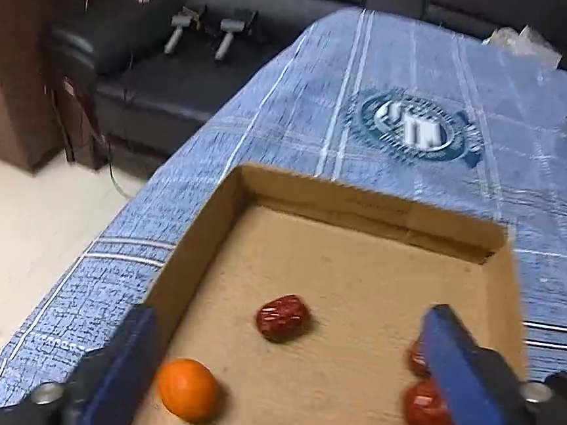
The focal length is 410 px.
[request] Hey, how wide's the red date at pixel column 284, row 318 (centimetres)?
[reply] Somewhere near 3.1 cm.
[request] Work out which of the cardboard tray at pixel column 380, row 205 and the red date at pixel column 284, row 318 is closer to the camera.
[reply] It's the red date.
